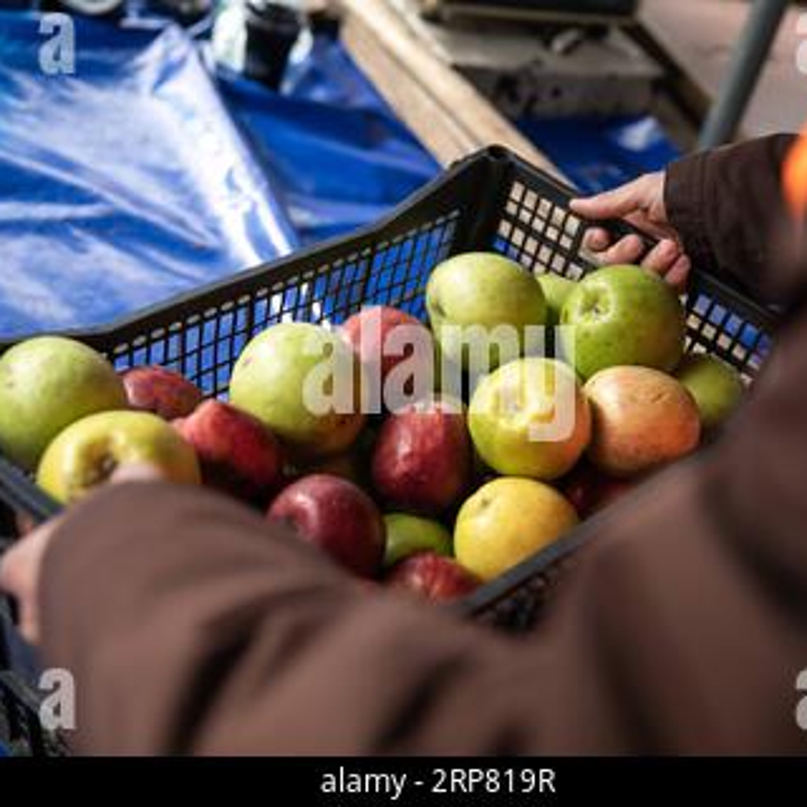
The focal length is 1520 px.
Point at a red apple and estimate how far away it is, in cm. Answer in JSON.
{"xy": [422, 457], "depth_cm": 85.6}
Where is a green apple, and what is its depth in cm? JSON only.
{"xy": [112, 450], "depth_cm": 73.6}
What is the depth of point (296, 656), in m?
0.566
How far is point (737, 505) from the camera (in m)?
0.515
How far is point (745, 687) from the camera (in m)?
0.518
